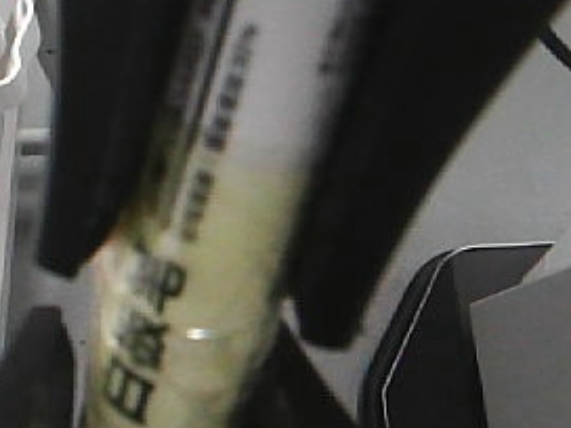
**Say which is more distant from the camera: point (427, 315) or point (145, 139).
(A) point (427, 315)
(B) point (145, 139)**
A

**What is the range offset of point (485, 395) behind point (99, 3)?
(A) 816mm
(B) 373mm**
A

**quick q: point (397, 120) under 50mm from the cam?
(A) Yes
(B) No**
B

**what depth is point (171, 126) at
(A) 88mm
(B) 139mm**
A

